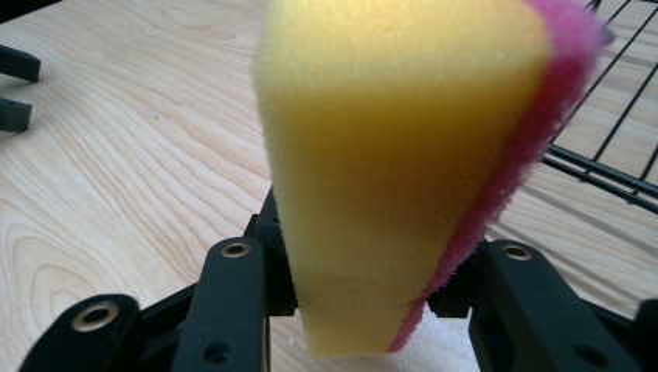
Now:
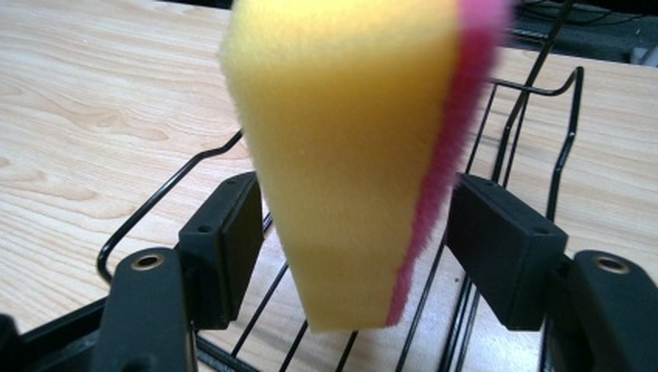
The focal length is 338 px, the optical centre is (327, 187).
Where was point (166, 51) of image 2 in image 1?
out of view
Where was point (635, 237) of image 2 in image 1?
out of view
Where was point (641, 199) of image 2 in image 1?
out of view
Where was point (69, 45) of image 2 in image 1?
out of view
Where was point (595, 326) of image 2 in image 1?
on the gripper
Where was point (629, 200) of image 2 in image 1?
out of view
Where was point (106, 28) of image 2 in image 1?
out of view
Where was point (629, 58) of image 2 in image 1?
out of view
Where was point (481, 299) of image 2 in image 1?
out of view
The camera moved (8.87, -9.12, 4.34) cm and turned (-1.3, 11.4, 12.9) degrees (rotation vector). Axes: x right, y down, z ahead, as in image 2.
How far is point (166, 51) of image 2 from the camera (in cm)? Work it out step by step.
Same point in image 1: out of view, so can't triangulate
Depth by eye ≈ 31.0 cm
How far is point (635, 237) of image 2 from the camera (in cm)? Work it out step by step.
Same point in image 1: out of view, so can't triangulate
Depth by eye ≈ 16.8 cm
